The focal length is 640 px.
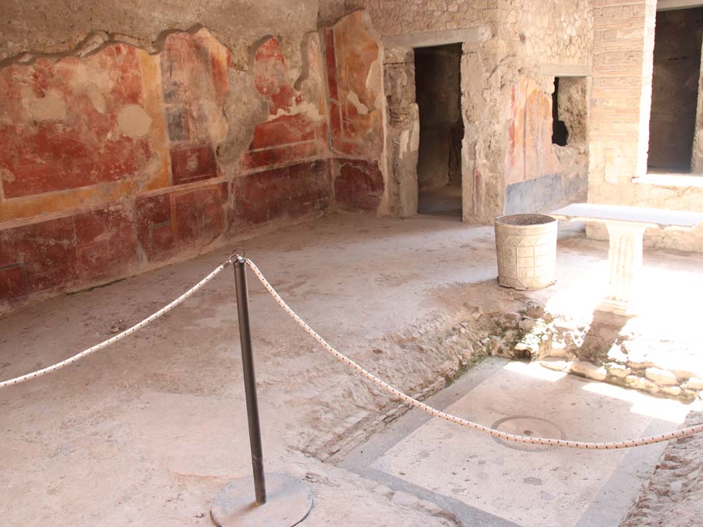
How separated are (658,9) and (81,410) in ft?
32.5

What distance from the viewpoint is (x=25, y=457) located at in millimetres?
3071

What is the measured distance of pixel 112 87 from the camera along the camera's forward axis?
5.60 meters

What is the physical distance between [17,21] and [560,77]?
22.5 ft

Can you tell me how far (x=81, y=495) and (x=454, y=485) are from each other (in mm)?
1754

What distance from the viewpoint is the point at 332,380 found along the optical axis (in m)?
3.85

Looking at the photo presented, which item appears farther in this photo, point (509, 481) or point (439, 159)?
point (439, 159)

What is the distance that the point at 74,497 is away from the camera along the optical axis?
8.98 ft

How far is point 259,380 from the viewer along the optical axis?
381 cm

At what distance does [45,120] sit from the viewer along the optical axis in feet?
17.0

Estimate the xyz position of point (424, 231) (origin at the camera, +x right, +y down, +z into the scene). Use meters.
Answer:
(0.82, -0.36, 7.12)

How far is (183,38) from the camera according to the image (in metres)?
6.12

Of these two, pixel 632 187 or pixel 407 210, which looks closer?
pixel 632 187

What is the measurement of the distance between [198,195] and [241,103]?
113 centimetres

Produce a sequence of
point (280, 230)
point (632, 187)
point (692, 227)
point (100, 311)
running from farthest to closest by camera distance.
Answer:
1. point (280, 230)
2. point (632, 187)
3. point (100, 311)
4. point (692, 227)

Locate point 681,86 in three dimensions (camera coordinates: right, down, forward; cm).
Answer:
(550, -295, 1050)

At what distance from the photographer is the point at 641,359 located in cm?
408

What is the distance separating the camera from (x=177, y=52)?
240 inches

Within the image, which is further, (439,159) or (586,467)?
(439,159)

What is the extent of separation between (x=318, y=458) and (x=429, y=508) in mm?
696

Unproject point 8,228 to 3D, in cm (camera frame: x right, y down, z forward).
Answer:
(-270, -28, 503)

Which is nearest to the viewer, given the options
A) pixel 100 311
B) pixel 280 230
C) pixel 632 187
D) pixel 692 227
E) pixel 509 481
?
pixel 509 481

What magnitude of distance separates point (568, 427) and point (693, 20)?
30.1 ft
